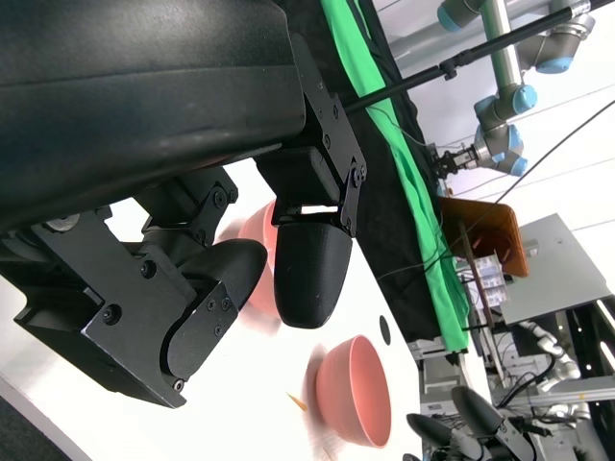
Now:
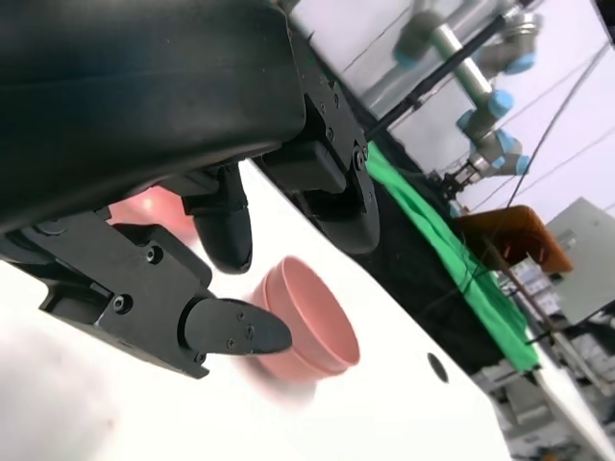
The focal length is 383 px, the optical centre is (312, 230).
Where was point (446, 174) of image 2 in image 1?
[446, 152]
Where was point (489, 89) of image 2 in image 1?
[519, 82]
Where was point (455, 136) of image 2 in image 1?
[466, 117]
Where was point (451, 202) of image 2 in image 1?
[440, 180]
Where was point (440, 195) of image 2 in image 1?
[433, 170]
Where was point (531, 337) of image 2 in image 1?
[468, 325]
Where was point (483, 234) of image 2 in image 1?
[461, 221]
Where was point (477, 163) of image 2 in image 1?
[479, 151]
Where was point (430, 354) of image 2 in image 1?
[381, 317]
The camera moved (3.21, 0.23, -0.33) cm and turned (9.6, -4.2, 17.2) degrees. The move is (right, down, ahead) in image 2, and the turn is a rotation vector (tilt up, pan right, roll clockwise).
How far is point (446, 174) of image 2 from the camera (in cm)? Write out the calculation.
In image 1: (446, 152)
Lens distortion: small
Without the rotation = (446, 152) rotated by (-9.6, 4.2, -17.2) degrees = (454, 175)
Disparity in x = 454 - 446 = 8 px, too small to triangulate
Depth: about 149.7 cm
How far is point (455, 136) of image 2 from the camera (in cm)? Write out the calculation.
In image 1: (466, 117)
Lens distortion: small
Without the rotation = (466, 117) rotated by (-9.6, 4.2, -17.2) degrees = (461, 138)
Disparity in x = 461 - 455 = 6 px, too small to triangulate
Depth: about 235.6 cm
